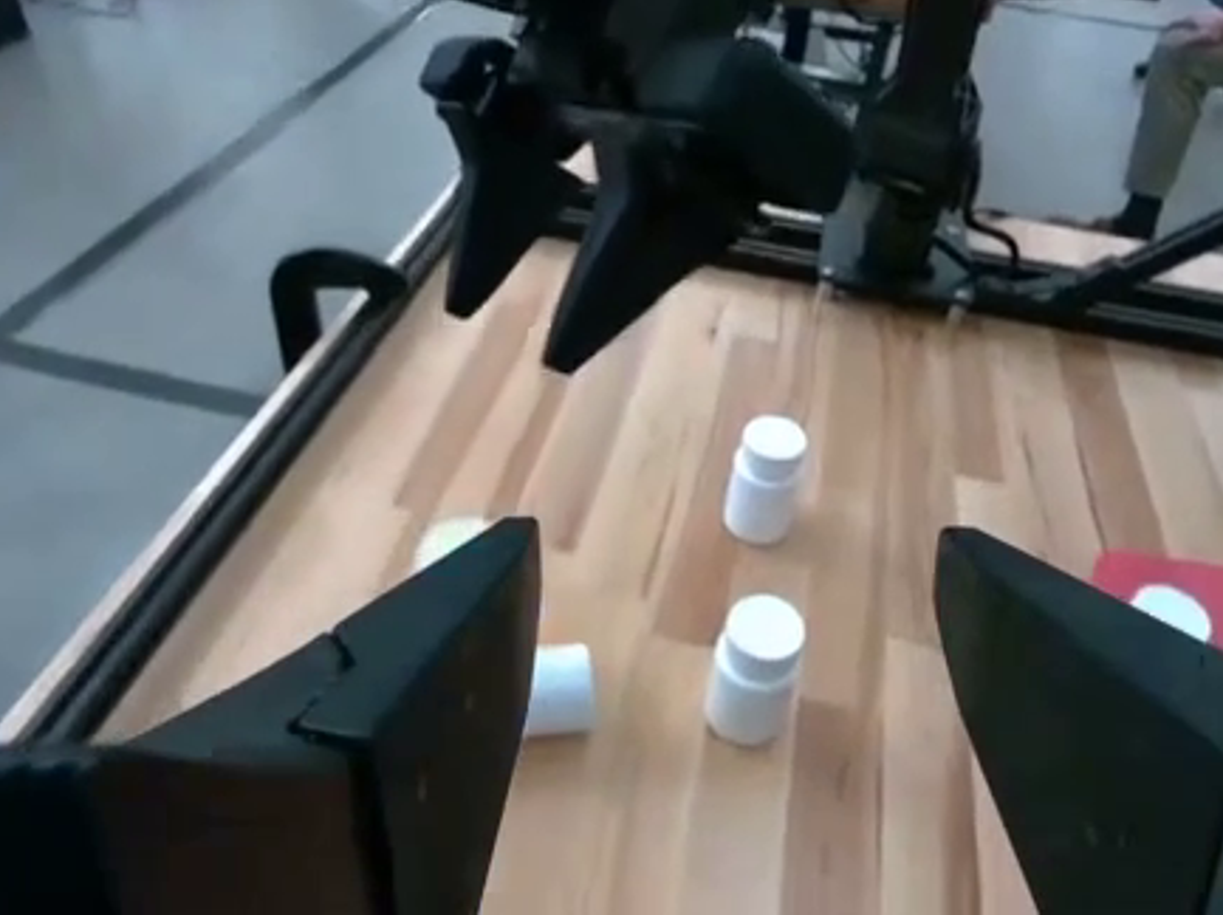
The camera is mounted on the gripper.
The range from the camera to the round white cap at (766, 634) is 41.0cm.
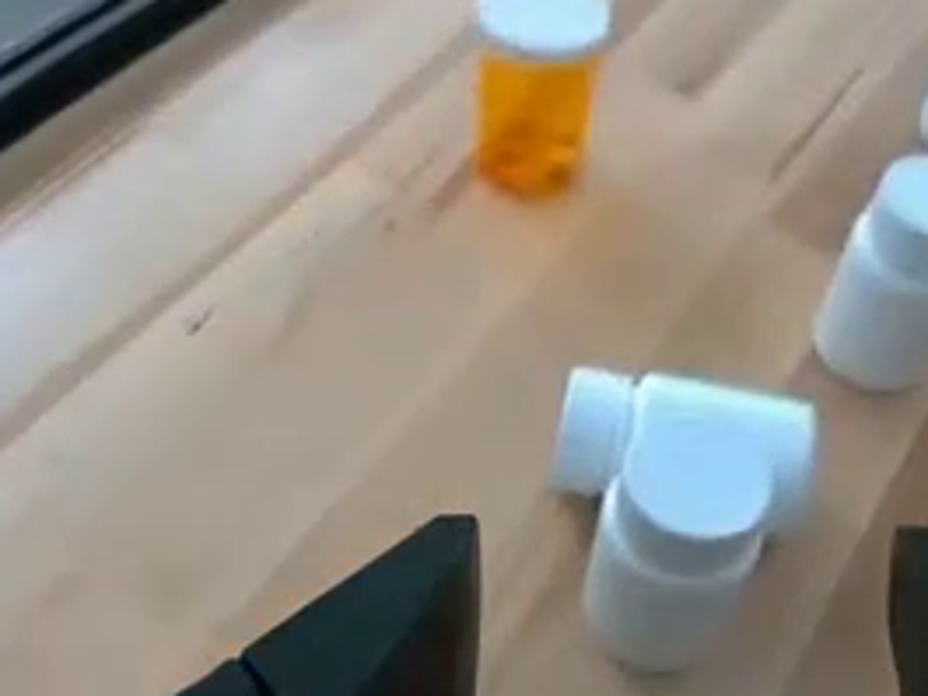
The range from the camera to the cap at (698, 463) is 26.3cm.
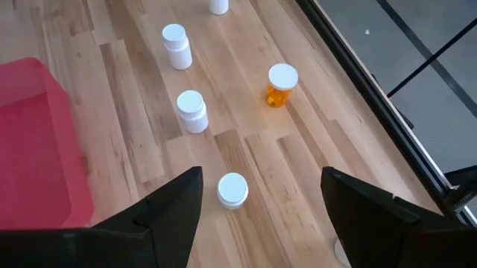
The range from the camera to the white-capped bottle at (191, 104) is 33.0cm.
